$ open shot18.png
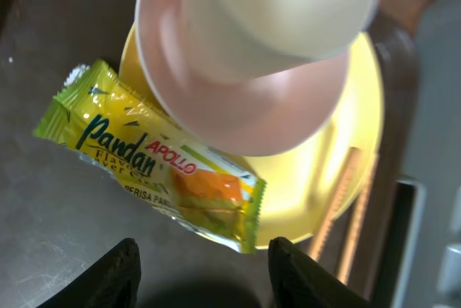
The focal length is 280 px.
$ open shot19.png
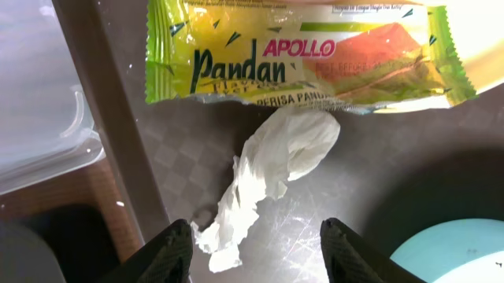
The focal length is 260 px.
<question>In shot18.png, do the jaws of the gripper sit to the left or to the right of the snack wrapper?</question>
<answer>Right.</answer>
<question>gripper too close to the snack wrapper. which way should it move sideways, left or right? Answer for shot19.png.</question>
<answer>Left.</answer>
